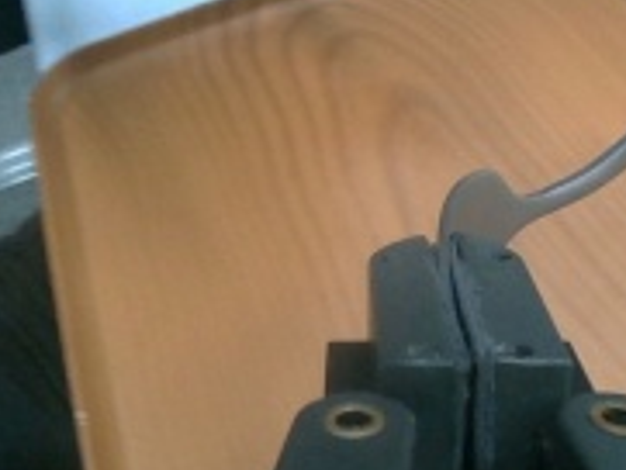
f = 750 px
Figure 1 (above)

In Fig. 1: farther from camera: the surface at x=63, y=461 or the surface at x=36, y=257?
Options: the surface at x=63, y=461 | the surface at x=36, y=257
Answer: the surface at x=36, y=257
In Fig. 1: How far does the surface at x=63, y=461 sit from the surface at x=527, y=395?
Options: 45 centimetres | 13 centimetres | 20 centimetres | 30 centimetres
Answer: 20 centimetres
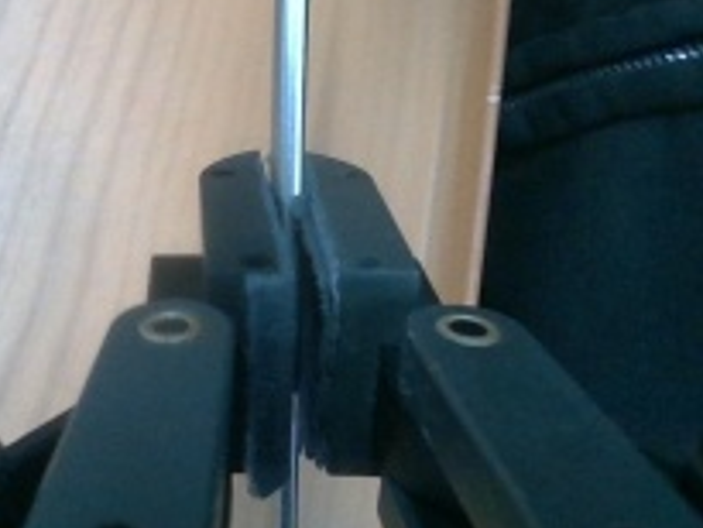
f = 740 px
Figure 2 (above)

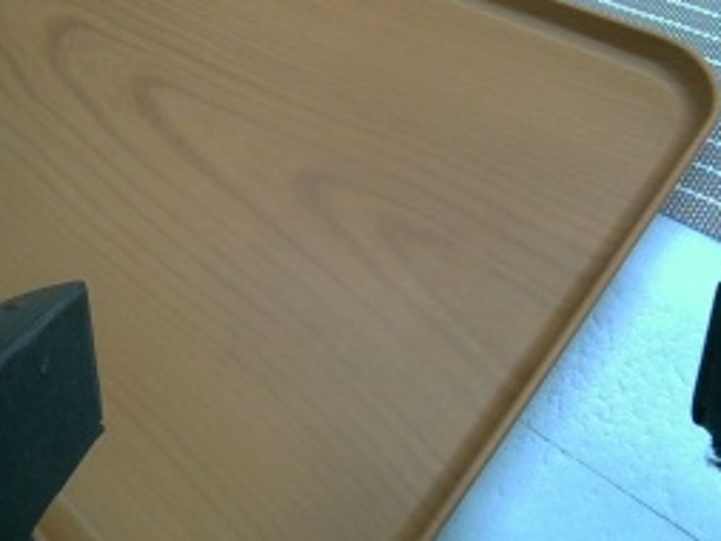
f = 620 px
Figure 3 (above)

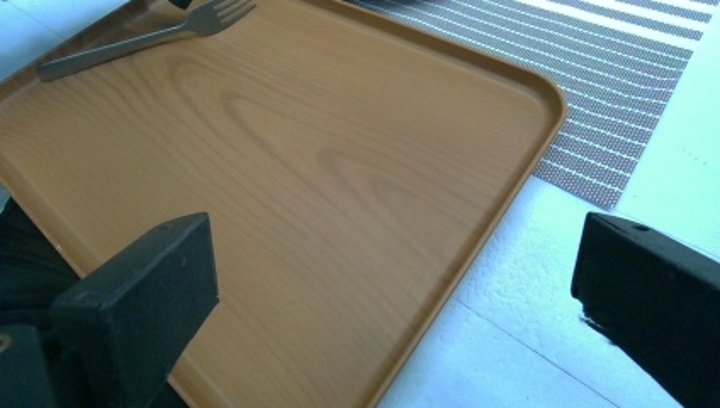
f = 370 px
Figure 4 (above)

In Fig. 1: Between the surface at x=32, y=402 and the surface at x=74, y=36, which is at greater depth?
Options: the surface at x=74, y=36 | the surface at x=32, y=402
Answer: the surface at x=74, y=36
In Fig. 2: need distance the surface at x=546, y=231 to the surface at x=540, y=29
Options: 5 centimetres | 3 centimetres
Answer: 5 centimetres
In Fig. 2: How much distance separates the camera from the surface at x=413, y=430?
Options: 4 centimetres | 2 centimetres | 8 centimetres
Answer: 8 centimetres
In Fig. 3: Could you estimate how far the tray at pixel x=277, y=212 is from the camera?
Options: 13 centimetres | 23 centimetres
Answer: 23 centimetres
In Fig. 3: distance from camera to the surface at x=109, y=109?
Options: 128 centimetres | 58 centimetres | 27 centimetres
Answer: 27 centimetres
